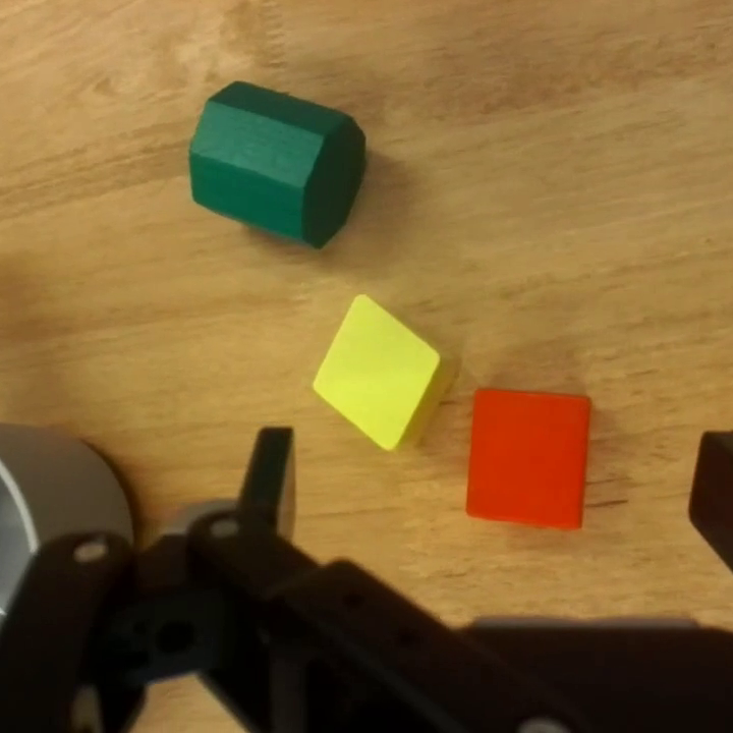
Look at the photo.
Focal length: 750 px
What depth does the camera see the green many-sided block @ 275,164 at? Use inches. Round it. Estimated at 8 in.
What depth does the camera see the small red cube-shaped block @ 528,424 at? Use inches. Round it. Estimated at 7 in.
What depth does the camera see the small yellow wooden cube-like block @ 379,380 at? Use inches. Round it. Estimated at 8 in.
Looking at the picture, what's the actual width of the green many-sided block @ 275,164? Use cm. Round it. Maybe 5 cm.
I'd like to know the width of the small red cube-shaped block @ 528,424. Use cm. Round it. I'd estimate 3 cm.
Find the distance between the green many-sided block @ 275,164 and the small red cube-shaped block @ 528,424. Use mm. I get 94 mm.
